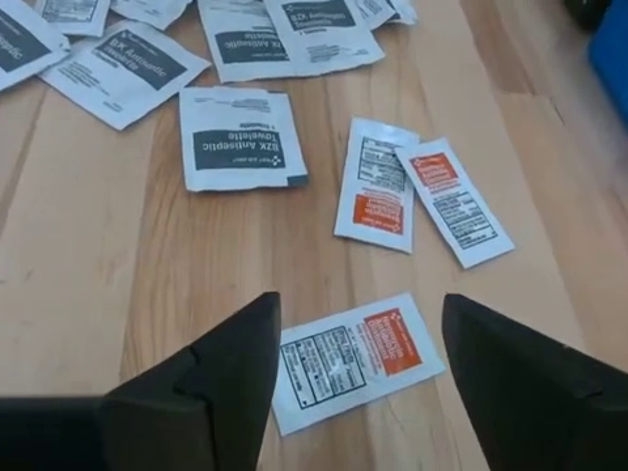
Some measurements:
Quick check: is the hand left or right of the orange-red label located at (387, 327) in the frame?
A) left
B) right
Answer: A
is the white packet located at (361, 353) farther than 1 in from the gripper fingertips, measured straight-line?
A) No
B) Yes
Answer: B
